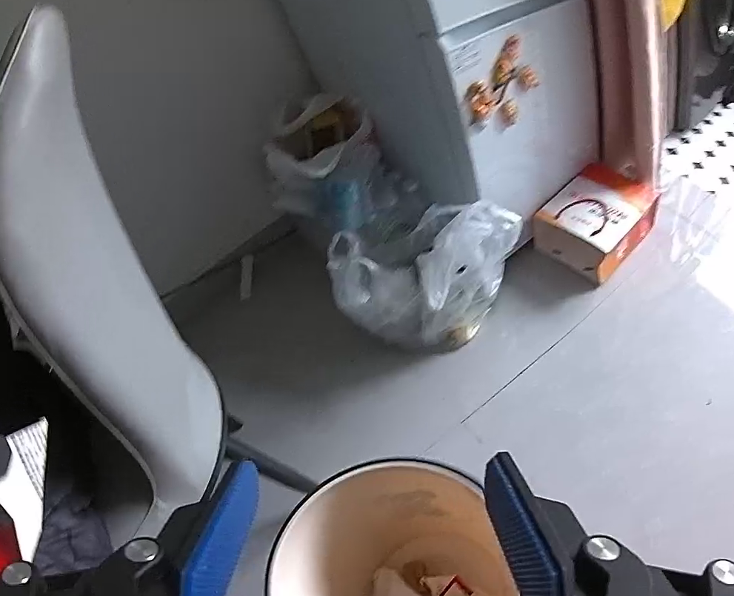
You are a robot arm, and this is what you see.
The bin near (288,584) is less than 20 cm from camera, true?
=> no
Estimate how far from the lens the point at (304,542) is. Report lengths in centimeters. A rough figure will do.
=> 41 cm
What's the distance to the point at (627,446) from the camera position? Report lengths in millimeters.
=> 690 mm
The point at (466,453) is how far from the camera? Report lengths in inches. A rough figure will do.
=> 31 in
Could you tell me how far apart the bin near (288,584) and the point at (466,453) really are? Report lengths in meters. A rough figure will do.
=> 0.49 m
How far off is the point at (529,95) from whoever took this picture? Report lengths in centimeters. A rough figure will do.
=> 80 cm
